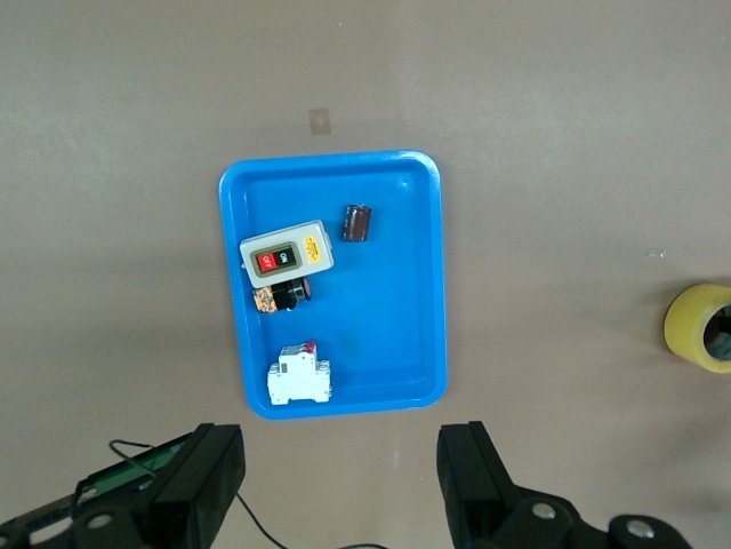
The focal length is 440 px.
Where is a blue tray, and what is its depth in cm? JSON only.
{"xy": [374, 319], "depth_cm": 59.3}
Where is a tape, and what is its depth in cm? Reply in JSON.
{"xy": [699, 315], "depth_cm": 57.1}
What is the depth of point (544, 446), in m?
0.647
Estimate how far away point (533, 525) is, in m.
0.111
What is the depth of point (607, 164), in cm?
56.7
